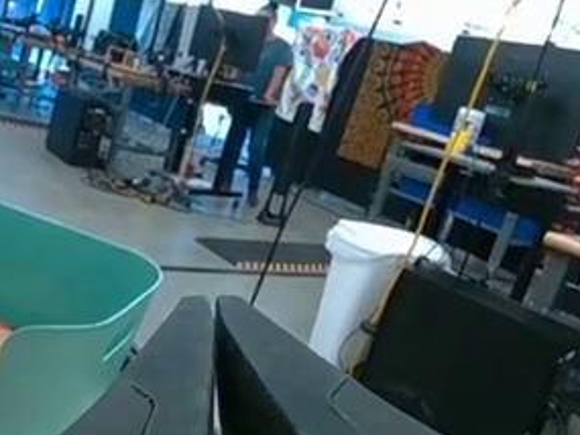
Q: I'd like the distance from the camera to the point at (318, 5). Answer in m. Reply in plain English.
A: About 5.2 meters from the camera.
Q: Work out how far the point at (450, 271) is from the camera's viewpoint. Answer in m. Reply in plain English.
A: Roughly 2.6 meters.
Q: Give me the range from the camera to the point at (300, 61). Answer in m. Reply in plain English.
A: About 4.7 meters.
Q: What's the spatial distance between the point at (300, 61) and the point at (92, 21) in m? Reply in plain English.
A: 1.6 meters or so.
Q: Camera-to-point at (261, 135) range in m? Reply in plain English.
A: Roughly 4.9 meters from the viewpoint.
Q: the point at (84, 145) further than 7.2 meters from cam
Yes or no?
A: no
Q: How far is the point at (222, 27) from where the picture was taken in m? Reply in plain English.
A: 4.5 meters or so.
